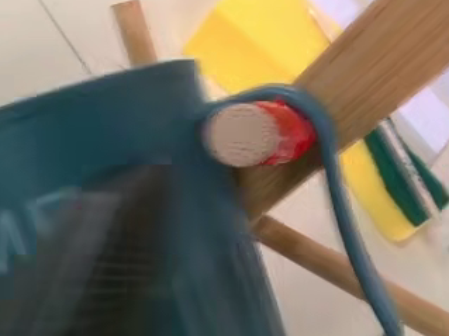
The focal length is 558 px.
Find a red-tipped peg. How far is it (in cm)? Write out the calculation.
Position in the image: (259, 134)
Edge pixels: (256, 100), (261, 164)
Apparent span = √((261 − 256)² + (164 − 100)²) = 64 px
Actual span ≈ 1.3 cm
Depth = focal length × actual span ÷ apparent span = 558 × 1.3 ÷ 64 = 11.3 cm
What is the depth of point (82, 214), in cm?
7.5
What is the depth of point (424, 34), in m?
0.117
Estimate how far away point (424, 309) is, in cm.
15.7
